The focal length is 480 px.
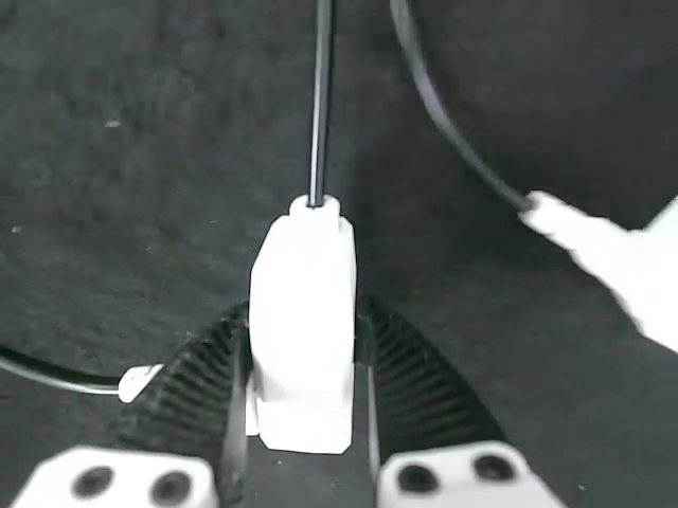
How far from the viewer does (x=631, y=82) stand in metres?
0.110

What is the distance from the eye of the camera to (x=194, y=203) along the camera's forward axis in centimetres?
13.7

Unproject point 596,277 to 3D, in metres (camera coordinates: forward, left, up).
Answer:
(0.139, -0.076, -0.009)

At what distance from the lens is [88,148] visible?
0.428 feet

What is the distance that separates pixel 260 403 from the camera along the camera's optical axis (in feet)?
0.385

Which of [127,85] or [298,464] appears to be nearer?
[127,85]

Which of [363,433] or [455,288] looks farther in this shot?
[363,433]

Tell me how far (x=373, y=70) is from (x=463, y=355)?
96 mm

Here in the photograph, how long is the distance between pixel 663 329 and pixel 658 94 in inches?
2.89

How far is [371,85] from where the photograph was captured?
0.378 ft

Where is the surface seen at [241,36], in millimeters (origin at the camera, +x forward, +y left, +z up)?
(111, 21, 48)

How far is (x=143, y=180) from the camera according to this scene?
134 millimetres

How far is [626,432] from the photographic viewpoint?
0.565ft

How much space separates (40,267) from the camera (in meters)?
0.155

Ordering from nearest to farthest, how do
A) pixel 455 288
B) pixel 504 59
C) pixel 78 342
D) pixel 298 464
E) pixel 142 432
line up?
pixel 142 432
pixel 504 59
pixel 455 288
pixel 78 342
pixel 298 464

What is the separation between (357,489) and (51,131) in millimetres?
178

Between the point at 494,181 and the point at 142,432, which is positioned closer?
the point at 142,432

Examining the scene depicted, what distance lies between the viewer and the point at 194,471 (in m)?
0.074

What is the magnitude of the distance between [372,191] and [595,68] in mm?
59

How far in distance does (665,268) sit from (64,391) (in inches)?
8.27

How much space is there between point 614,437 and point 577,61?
0.449 feet

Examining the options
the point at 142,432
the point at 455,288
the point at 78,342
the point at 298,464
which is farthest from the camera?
the point at 298,464

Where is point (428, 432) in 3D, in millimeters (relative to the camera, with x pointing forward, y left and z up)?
(85, -17, -33)
